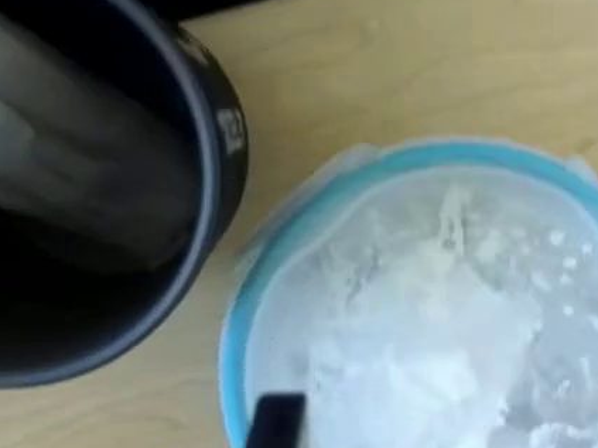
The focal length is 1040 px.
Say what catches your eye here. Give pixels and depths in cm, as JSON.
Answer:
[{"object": "round blue-rimmed container", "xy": [451, 356], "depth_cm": 35.4}]

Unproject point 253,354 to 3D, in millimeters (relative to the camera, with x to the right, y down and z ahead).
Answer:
(-15, 44, 351)

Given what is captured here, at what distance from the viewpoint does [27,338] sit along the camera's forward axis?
296 mm

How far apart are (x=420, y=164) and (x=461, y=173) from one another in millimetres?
14

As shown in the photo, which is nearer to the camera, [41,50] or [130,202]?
[41,50]

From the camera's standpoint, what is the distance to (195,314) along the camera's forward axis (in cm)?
42.6

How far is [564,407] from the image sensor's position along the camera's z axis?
14.01 inches

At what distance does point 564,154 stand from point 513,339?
0.341ft

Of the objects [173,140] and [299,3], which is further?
[299,3]

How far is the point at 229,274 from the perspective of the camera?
0.424m

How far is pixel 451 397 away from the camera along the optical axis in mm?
356

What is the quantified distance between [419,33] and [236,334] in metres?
0.152

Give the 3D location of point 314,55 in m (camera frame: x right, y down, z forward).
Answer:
(0.007, -0.066, 0.422)

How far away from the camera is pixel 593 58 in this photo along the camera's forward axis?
1.380 ft

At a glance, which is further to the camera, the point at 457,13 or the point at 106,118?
the point at 457,13

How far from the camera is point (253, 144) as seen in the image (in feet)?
1.389

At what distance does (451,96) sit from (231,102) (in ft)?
0.328

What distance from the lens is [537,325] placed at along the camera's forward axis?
35.4cm
